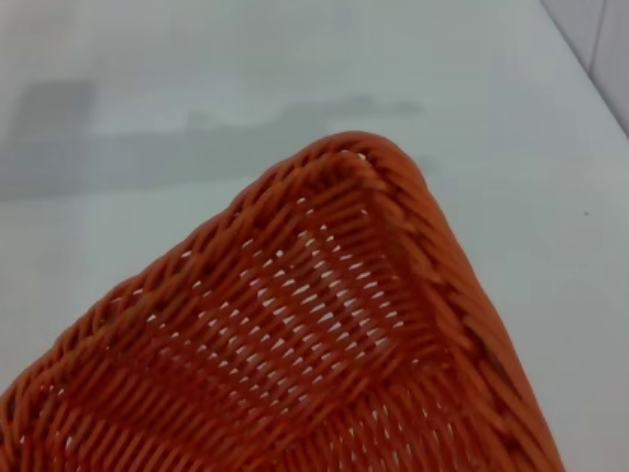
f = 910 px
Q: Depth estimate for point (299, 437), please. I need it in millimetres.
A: 409 mm, roughly.
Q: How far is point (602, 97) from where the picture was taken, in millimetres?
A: Point (602, 97) sits about 627 mm away.
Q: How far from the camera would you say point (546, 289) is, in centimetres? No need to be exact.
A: Depth: 49 cm.
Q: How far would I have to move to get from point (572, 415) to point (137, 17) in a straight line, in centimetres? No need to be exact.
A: Straight line: 48 cm.
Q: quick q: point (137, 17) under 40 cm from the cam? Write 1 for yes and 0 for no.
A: 0
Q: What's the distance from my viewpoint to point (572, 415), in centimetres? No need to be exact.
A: Point (572, 415) sits about 43 cm away.
